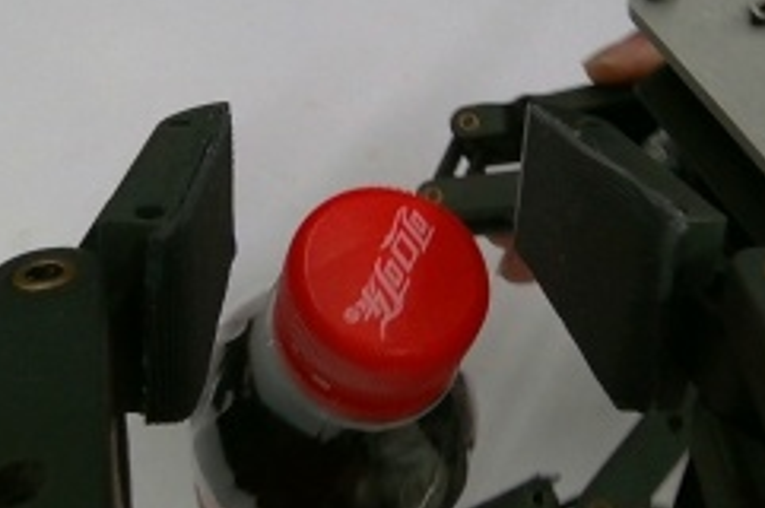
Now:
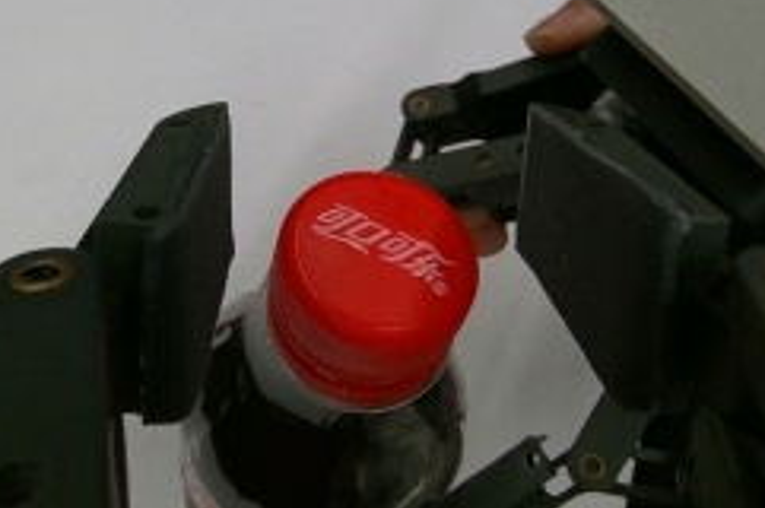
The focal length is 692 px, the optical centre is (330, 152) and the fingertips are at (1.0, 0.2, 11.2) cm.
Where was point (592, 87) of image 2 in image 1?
[644, 123]
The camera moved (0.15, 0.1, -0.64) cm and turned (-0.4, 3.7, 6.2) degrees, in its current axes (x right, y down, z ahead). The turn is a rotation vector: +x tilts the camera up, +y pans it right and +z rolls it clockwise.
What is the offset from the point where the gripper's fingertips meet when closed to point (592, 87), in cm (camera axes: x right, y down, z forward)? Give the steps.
Same point in image 1: (644, 123)
Lens distortion: small
Corrected for the turn = (644, 123) rotated by (0.4, -3.7, -6.2) degrees = (587, 88)
Parallax in x = 587 − 592 = -5 px, too small to triangulate
Depth ≈ 17.7 cm
Right of the camera = (x − centre x) × depth ÷ focal length = (592 − 330) × 17.7 ÷ 692 = 6.7 cm
Down from the camera = (y − centre y) × depth ÷ focal length = (87 − 152) × 17.7 ÷ 692 = -1.7 cm
From the fingertips = (right, down, depth) − fingertips = (6.7, -1.7, 17.7) − (1.0, 0.2, 11.2) = (5.7, -1.9, 6.5) cm
Between the fingers? no
